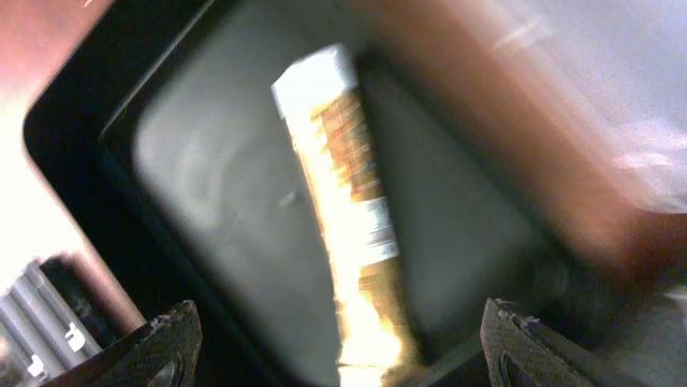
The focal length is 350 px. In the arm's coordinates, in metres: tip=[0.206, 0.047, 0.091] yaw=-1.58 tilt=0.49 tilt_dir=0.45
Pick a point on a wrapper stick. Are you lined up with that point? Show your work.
Wrapper stick: at (316, 87)
Spot straight below the gripper: (383, 254)
Gap right in the picture ≈ -0.038 m
Gap up in the picture ≈ 0.090 m
Picture right, in the arm's axes = (cos(yaw), sin(yaw)) = (cos(-1.58), sin(-1.58)) = (-0.009, -1.000)
Picture up, in the arm's axes = (-sin(yaw), cos(yaw)) = (1.000, -0.009)
Move = gap right × picture right + gap up × picture up = -0.038 × (-0.009, -1.000) + 0.090 × (1.000, -0.009) = (0.090, 0.037) m
Target = tip + move = (0.206, 0.047) + (0.090, 0.037) = (0.296, 0.084) m
Length of the move = √(0.090² + 0.037²) = 0.097 m
Lined up (within 0.02 m)? 0.097 ≥ 0.02, so no
